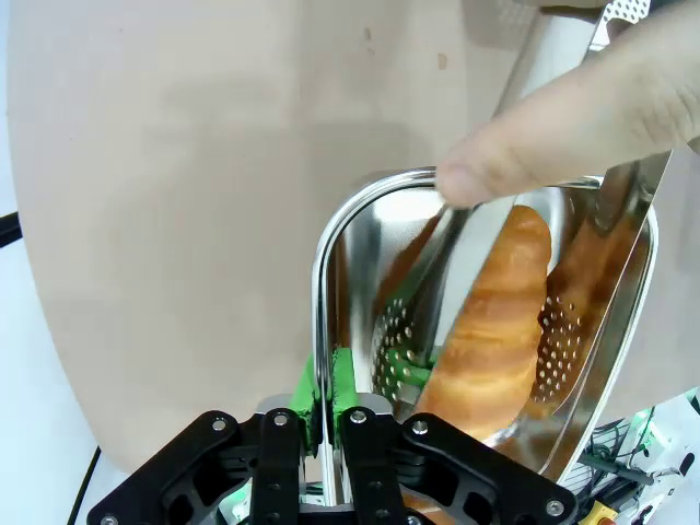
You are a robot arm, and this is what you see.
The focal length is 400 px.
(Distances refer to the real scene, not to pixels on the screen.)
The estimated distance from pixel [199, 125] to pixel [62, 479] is 1232 millimetres.
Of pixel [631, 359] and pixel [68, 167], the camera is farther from pixel [631, 359].
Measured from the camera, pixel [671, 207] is 327 millimetres away.
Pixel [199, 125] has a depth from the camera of 266 millimetres.
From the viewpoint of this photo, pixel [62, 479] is 861 millimetres away.
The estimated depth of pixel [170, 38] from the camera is 240 millimetres.
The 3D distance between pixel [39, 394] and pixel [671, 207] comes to 1317 millimetres.
